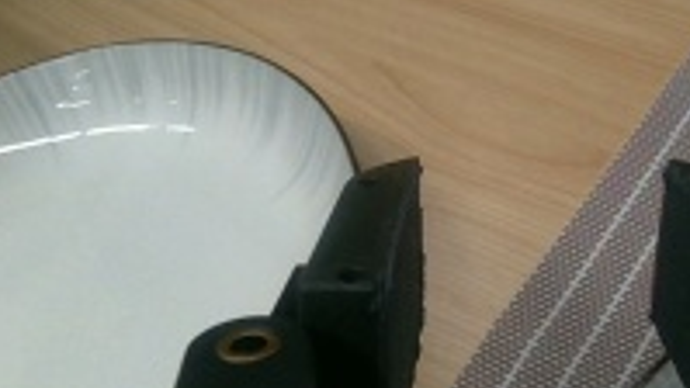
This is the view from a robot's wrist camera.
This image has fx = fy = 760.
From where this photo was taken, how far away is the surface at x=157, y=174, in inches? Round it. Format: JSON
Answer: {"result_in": 10}
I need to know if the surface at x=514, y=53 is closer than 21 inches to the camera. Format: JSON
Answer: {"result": true}
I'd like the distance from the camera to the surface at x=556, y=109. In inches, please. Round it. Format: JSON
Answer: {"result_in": 10}
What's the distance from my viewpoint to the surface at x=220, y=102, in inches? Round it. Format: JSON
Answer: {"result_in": 10}
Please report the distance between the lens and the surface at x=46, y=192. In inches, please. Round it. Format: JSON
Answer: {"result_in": 10}
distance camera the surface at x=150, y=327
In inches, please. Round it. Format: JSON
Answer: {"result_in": 9}
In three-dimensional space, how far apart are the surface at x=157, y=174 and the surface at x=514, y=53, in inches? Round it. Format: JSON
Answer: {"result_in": 5}
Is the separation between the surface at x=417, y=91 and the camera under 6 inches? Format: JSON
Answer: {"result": false}
